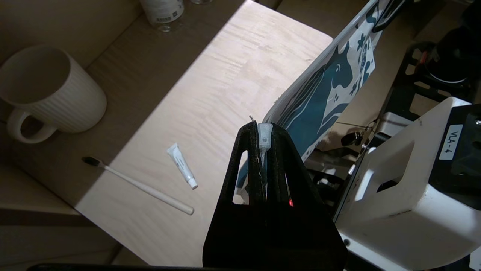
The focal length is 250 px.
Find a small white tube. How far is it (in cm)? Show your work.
Pixel: (182, 165)
Opposite edges: (171, 146), (193, 189)
Size in the image = √((193 − 171)² + (189 − 146)²) = 48 px
True size ≈ 7.4 cm
Depth = focal length × true size ÷ size in the image = 250 × 7.4 ÷ 48 = 38.5 cm
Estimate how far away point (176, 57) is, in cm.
43.2
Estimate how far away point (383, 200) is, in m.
0.298
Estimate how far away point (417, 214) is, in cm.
22.8
